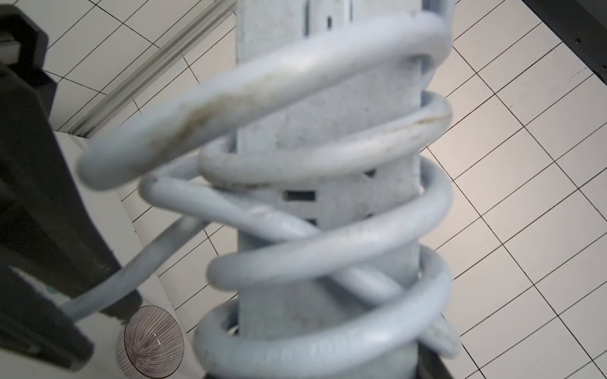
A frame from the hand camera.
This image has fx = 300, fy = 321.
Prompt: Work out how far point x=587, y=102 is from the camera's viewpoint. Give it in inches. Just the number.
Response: 19.3

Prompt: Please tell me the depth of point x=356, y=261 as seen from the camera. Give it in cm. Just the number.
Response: 6.8

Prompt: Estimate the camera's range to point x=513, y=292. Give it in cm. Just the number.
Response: 51.2

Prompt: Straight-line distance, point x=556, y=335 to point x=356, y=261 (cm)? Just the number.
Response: 62.8

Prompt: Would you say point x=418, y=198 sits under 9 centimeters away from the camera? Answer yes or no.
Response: yes

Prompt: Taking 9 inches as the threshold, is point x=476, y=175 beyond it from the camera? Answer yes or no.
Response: yes

